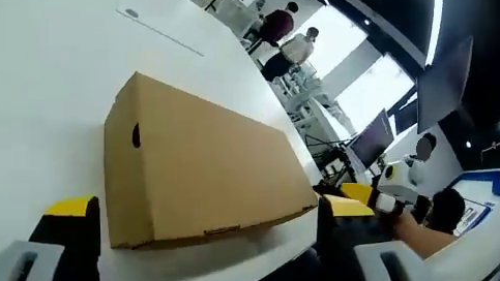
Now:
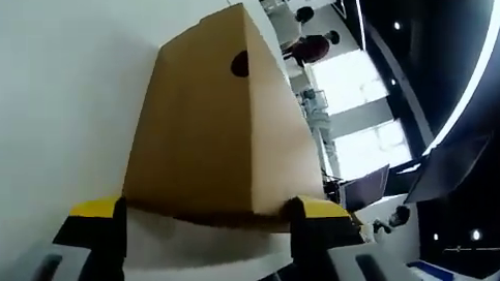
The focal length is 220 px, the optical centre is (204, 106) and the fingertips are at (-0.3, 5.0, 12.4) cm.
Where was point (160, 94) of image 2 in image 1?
[111, 164]
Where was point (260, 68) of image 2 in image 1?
[158, 128]
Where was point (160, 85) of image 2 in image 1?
[110, 155]
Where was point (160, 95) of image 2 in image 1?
[111, 165]
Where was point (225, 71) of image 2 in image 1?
[130, 144]
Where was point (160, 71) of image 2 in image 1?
[108, 143]
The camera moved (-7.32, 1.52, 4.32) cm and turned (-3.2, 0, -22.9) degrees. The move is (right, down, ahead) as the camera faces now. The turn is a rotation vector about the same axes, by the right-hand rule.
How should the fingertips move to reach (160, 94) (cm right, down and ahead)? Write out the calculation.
Match in image 1: (111, 164)
Lens distortion: too large to triangulate
Depth by eye ≈ 16.4 cm
Right of the camera = (x − centre x) × depth / focal length = (160 − 204) × 16.4 / 220 = -3.3 cm
Down from the camera = (y − centre y) × depth / focal length = (94 − 106) × 16.4 / 220 = -0.9 cm
From the fingertips = (right, down, depth) − fingertips = (-3.3, -0.9, 16.4) − (-0.3, 5.0, 12.4) = (-3.0, -5.9, 4.0) cm
Would closing now pinch that exact spot? no
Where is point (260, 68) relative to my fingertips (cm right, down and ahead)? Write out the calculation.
Match in image 1: (158, 128)
Lens distortion: small
Corrected for the turn = (158, 128) rotated by (3.2, 0, 22.9) degrees = (156, 96)
Disparity in x = 156 − 260 = -104 px
Pixels from centre = 156 − 204 = -48 px
Depth = (focal length × move right − pixels from centre × move ahead) / disparity = (220 × (-7.32) − (-48) × 4.32) / (-104) = (-1610.4 − (-207.36)) / (-104) = -1403.04 / (-104) = 13.5 cm
Right of the camera = (x − centre x) × depth / focal length = (260 − 204) × 13.5 / 220 = 3.4 cm
Down from the camera = (y − centre y) × depth / focal length = (68 − 106) × 13.5 / 220 = -2.3 cm
From the fingertips = (right, down, depth) − fingertips = (3.4, -2.3, 13.5) − (-0.3, 5.0, 12.4) = (3.7, -7.3, 1.1) cm
Would closing now pinch that exact spot? no
